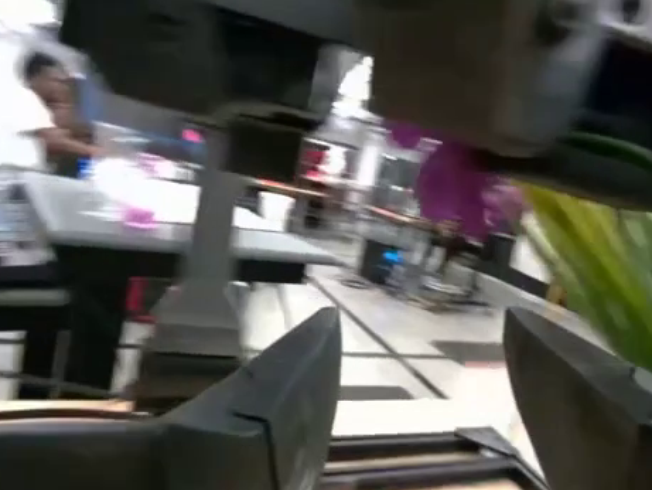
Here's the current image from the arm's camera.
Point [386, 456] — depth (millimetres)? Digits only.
484

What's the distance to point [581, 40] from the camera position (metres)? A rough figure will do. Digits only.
0.06

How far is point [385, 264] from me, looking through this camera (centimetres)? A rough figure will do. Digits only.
474

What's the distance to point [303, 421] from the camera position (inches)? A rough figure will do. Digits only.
3

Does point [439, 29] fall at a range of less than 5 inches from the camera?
Yep

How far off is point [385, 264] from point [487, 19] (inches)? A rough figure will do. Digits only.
186

